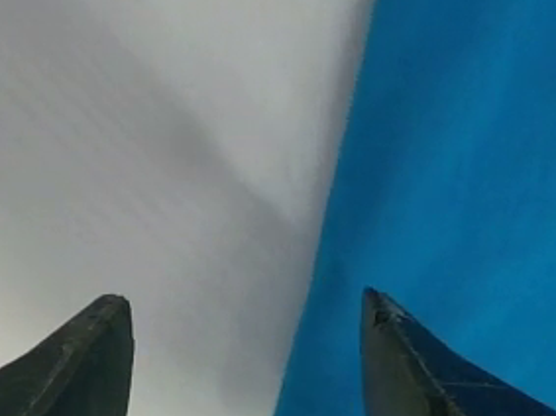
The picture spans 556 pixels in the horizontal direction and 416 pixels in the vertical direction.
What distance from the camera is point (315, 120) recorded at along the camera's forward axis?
16.4cm

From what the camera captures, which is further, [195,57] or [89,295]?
[89,295]

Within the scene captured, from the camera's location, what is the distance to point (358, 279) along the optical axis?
0.597 feet

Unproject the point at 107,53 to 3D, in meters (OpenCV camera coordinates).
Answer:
(-0.036, -0.032, 0.158)

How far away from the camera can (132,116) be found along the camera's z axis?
0.165 metres

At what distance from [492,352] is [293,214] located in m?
0.063

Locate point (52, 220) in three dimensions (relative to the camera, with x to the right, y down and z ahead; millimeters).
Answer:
(-53, 3, 179)

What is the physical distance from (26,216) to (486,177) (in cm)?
10.5

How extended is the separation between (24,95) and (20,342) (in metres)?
0.070

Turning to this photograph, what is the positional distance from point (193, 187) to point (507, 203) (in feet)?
0.229

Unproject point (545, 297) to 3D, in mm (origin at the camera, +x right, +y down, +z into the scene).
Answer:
(63, 21, 184)

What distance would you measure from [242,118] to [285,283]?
0.043 m

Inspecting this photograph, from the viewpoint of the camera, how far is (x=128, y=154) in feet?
0.555

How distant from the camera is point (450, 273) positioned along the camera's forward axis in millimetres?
181

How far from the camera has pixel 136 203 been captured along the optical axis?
17.5 centimetres

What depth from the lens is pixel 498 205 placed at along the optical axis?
0.564ft

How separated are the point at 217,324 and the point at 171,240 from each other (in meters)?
0.026

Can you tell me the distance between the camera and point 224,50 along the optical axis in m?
0.157

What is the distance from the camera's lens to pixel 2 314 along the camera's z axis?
0.635ft
